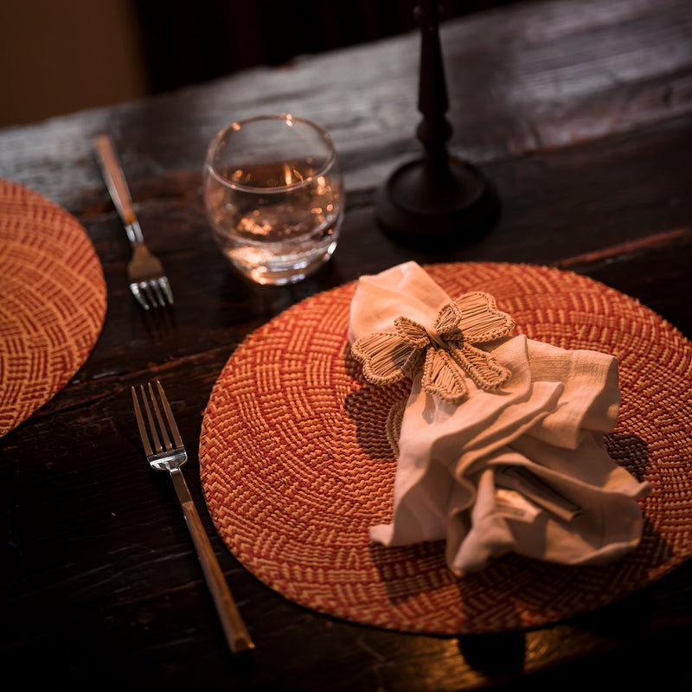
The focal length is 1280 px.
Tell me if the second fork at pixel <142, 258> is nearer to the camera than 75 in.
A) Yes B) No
A
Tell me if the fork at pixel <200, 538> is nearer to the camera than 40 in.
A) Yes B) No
A
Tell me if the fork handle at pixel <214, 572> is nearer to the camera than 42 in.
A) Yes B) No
A
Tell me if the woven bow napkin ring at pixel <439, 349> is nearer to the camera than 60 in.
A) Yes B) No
A
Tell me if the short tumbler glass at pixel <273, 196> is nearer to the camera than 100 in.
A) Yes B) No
A
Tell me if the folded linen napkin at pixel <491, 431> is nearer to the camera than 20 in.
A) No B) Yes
A
